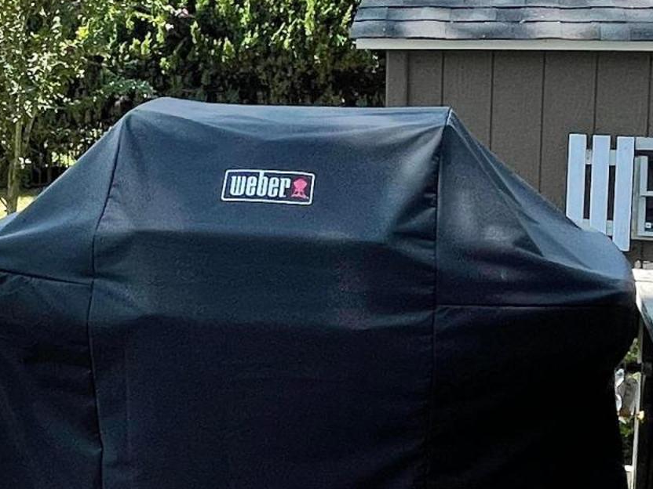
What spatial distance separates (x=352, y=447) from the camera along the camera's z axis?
2.50 meters

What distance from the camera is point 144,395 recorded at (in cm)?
257

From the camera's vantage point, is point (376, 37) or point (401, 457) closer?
point (401, 457)

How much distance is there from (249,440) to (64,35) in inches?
256

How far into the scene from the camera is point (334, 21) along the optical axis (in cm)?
1034

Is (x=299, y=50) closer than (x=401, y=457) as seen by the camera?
No

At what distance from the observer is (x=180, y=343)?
8.26 ft

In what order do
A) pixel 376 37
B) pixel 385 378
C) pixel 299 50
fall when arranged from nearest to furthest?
pixel 385 378
pixel 376 37
pixel 299 50

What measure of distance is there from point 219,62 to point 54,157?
173 cm

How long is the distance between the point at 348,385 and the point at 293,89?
327 inches

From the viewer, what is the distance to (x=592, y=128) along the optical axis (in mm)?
6486

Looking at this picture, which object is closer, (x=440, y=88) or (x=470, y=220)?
(x=470, y=220)

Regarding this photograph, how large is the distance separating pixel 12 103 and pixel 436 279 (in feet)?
21.5

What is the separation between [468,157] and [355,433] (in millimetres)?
628

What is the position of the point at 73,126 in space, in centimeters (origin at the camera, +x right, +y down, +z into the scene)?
(-232, -108, 1055)

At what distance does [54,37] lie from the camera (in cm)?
837

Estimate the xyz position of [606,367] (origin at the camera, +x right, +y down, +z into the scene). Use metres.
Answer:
(0.55, 0.24, 2.47)

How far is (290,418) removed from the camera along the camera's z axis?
8.24ft

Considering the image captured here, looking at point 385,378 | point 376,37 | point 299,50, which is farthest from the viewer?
point 299,50

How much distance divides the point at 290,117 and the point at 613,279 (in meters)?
0.82

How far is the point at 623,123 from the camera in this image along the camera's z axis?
21.2 ft

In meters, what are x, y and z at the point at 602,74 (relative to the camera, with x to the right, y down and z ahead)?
(1.45, -0.91, 6.43)

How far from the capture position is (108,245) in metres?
2.56
